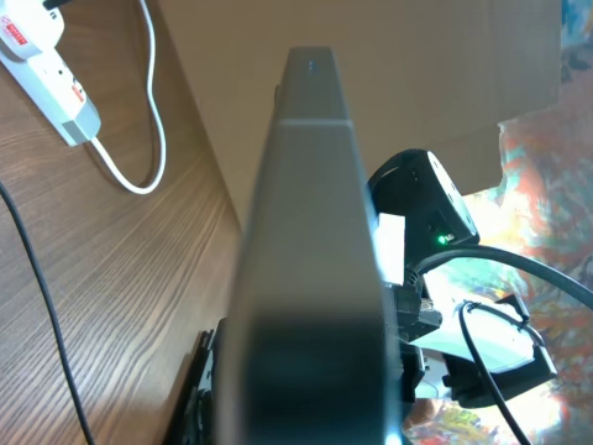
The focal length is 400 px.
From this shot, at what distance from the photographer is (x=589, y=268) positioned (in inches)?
102.10

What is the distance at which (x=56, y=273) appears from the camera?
1.292 ft

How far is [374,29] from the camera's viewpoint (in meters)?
0.803

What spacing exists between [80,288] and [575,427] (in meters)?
3.966

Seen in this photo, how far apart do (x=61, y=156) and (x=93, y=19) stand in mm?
249

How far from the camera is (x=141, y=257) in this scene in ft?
1.792

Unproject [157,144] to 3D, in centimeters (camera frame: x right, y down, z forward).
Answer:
(-22.8, -12.9, 66.8)

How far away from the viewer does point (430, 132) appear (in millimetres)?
877

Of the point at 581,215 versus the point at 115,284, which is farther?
the point at 581,215

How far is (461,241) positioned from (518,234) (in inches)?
105.07

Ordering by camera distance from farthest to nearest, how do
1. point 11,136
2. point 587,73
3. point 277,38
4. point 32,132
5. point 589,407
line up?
point 589,407
point 587,73
point 277,38
point 32,132
point 11,136

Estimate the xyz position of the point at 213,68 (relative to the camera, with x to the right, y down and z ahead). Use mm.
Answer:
(-177, -328, 861)

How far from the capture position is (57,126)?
17.21 inches

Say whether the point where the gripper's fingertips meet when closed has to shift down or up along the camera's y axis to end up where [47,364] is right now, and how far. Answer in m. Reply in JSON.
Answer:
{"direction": "down", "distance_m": 0.092}

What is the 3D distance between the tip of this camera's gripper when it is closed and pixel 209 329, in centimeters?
64.6

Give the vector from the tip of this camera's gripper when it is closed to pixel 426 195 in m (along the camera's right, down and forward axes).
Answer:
(0.069, -0.049, 0.122)

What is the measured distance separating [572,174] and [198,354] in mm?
2572

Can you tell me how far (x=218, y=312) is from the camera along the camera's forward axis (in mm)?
756

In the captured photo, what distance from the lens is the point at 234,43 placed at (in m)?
0.834

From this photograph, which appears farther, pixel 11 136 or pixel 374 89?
pixel 374 89

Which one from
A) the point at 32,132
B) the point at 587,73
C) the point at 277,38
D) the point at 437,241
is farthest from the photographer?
the point at 587,73

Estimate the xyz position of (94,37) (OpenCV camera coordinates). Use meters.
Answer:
(-0.278, -0.254, 0.558)

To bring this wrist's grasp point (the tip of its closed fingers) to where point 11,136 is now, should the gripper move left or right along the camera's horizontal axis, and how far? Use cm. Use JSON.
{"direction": "left", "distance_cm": 26.8}

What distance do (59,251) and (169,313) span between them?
0.213 m

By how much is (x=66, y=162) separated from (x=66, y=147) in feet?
0.060

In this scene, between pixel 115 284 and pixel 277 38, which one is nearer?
pixel 115 284

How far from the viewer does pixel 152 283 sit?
559mm
